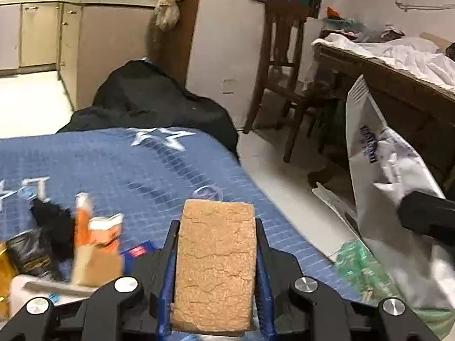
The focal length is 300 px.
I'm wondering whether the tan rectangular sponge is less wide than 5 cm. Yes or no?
yes

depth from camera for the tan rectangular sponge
10.7 cm

